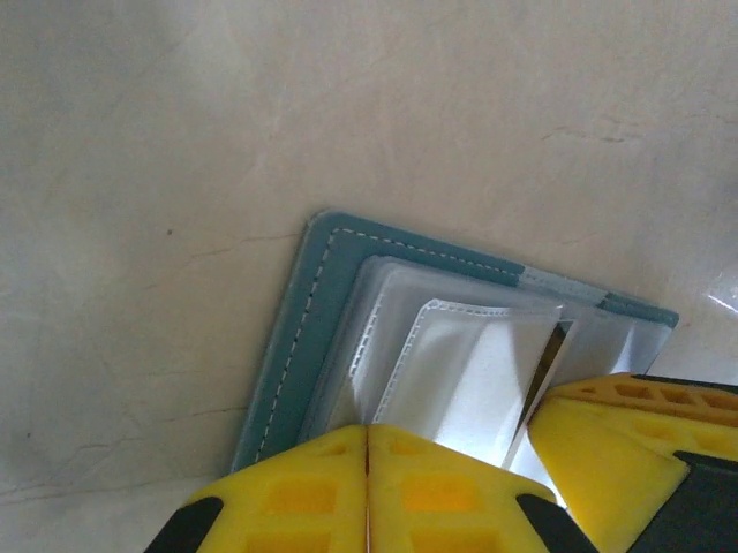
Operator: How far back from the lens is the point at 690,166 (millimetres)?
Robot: 138 mm
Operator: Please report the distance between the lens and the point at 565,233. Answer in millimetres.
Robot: 118 mm
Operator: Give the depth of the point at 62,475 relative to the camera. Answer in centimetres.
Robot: 7.3 cm
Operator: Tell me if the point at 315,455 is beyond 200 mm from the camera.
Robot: no
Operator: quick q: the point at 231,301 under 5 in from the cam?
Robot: yes
